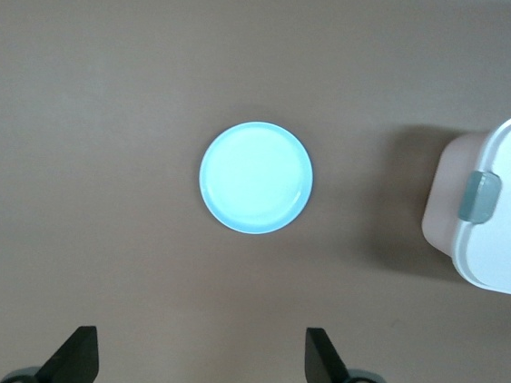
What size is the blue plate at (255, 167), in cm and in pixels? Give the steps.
Real span: about 18.7 cm
Edges: (200, 177), (312, 177)
Span in the image = 312 - 200 = 112 px
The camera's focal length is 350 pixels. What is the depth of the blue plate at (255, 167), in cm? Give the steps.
Depth = focal length * real span / span in the image = 350 * 18.7 / 112 = 58.4 cm
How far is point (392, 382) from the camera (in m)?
0.667
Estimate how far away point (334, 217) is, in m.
0.611
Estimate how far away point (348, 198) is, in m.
0.604
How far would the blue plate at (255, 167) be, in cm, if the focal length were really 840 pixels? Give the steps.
Depth = focal length * real span / span in the image = 840 * 18.7 / 112 = 140.2 cm
